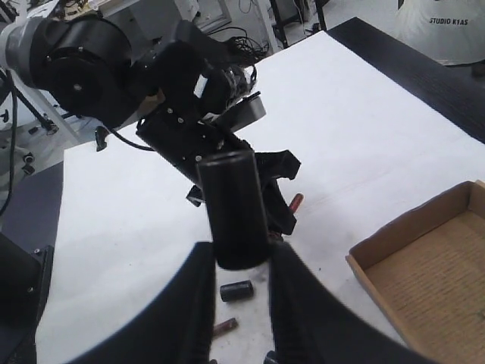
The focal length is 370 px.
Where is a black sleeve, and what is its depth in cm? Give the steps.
Position in the image: (231, 205)
Edge pixels: (208, 215), (263, 205)
Apparent span = sqrt((263 - 208)^2 + (215 - 205)^2) = 56 px
True span: about 1.7 cm
Depth = focal length * true span / apparent span = 370 * 1.7 / 56 = 11.2 cm
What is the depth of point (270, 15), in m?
2.111
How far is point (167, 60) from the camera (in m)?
0.296
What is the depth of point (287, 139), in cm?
57.2
